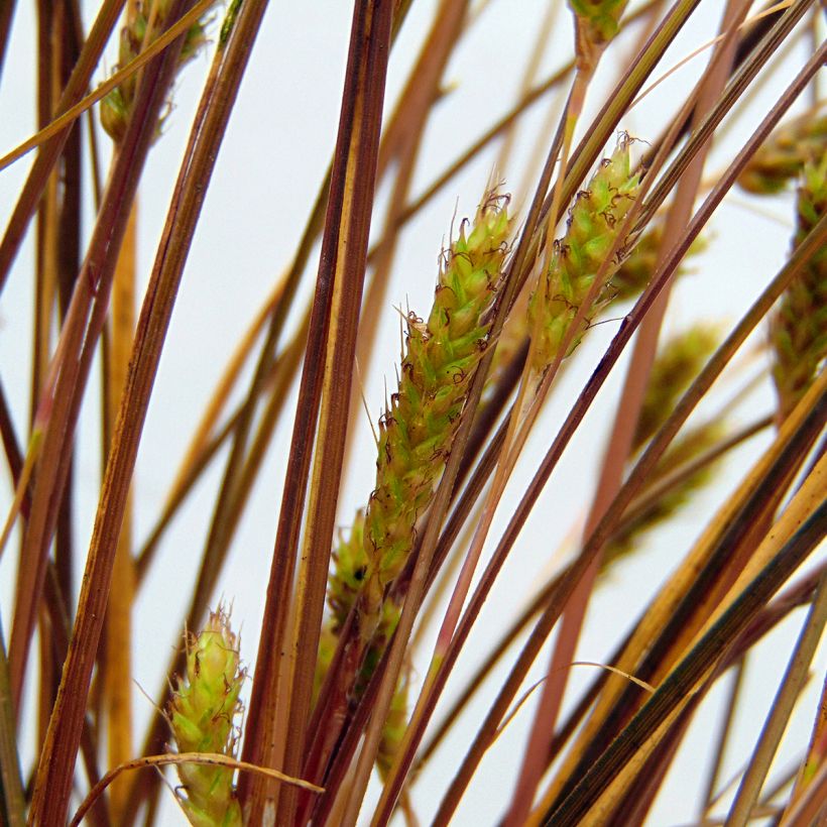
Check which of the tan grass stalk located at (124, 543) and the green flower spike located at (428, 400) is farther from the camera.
The tan grass stalk is the farther one.

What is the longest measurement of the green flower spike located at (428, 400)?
2.3 centimeters, roughly.

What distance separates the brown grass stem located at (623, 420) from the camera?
9.3 centimeters.

